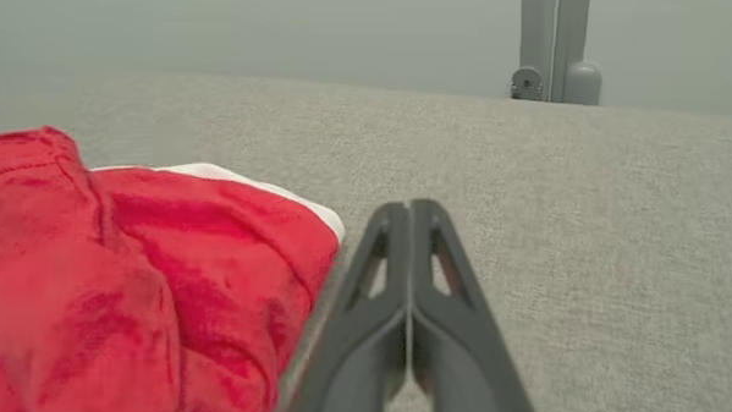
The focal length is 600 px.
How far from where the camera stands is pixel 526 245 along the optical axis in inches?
10.68

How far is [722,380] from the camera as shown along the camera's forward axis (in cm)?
20.9

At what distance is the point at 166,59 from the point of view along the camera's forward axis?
34.07 inches

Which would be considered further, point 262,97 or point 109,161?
point 262,97

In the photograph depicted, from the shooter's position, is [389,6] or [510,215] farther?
[389,6]

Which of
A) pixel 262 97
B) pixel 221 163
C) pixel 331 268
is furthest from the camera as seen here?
pixel 262 97

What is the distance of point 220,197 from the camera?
0.824ft

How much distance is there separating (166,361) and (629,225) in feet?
0.672

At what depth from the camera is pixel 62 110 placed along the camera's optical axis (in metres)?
0.441

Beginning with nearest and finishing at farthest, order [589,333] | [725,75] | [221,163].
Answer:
1. [589,333]
2. [221,163]
3. [725,75]

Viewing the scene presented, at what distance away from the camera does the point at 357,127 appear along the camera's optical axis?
0.378 metres

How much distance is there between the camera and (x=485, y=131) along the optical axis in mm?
363

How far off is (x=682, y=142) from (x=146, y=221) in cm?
28.7

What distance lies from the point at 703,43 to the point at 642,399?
0.534 meters

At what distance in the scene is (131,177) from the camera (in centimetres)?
26.4

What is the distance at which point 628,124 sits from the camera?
14.39 inches

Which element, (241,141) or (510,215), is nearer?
(510,215)

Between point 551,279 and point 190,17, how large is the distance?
2.283ft

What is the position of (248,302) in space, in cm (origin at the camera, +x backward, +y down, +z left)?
(-21.7, 3.4, 4.1)

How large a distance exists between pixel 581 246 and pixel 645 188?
0.194 ft

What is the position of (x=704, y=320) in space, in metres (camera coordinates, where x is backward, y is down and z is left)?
(-0.229, 0.044, -0.130)

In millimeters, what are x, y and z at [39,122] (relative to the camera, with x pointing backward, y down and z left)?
(-426, -58, 228)

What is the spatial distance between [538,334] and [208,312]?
12.2 cm
